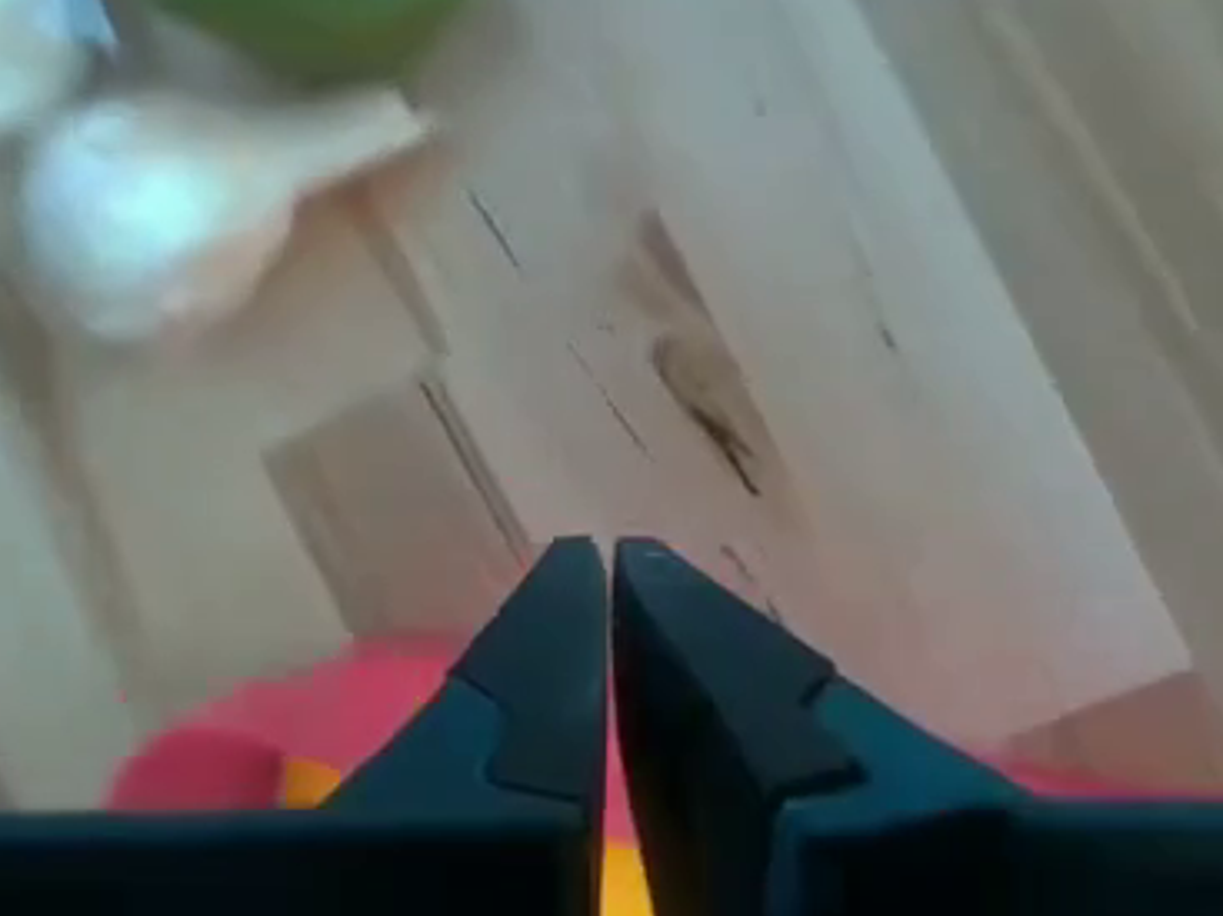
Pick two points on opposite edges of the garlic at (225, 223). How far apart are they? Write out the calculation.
Physical size ≈ 3.5 cm
Edges: (224, 106), (227, 313)
Apparent size = √((227 - 224)² + (313 - 106)²) = 207 px
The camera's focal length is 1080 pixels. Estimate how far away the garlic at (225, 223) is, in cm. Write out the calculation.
Depth = focal length · physical size / apparent size = 1080 · 3.5 / 207 = 18.3 cm
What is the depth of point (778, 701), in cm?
7.0
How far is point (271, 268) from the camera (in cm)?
20.4
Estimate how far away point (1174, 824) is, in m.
0.035
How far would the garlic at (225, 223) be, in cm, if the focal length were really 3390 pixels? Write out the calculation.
Depth = focal length · physical size / apparent size = 3390 · 3.5 / 207 = 57.3 cm
